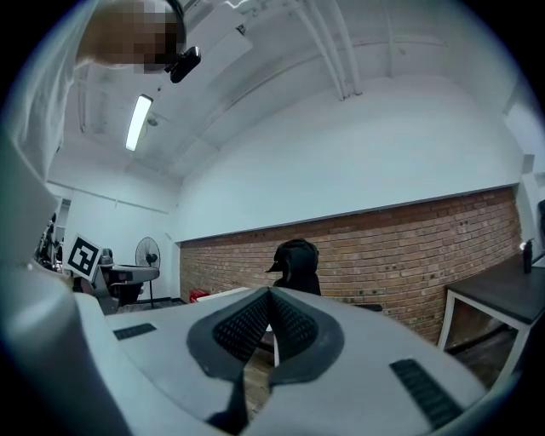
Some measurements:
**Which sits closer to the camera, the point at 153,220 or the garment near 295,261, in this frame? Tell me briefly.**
Should be the garment near 295,261.

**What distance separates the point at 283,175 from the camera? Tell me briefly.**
Depth: 1.27 metres.

